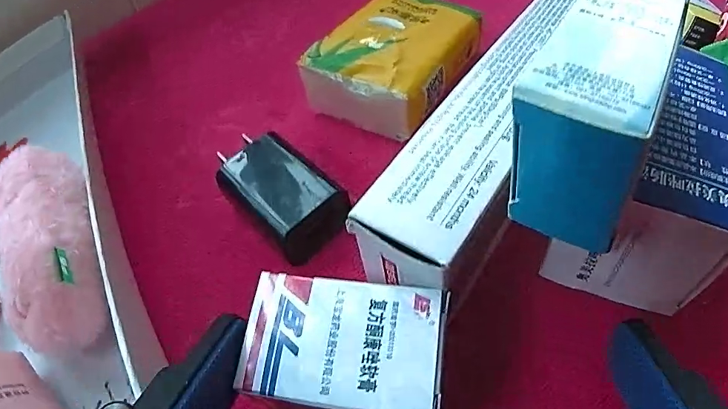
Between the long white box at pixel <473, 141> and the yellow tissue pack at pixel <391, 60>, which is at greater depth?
yellow tissue pack
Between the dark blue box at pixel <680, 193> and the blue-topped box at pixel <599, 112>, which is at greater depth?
dark blue box
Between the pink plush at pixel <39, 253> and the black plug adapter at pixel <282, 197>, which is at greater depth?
black plug adapter
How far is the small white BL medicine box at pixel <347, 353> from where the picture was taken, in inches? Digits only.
4.0
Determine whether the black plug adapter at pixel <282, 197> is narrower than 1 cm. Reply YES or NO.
NO
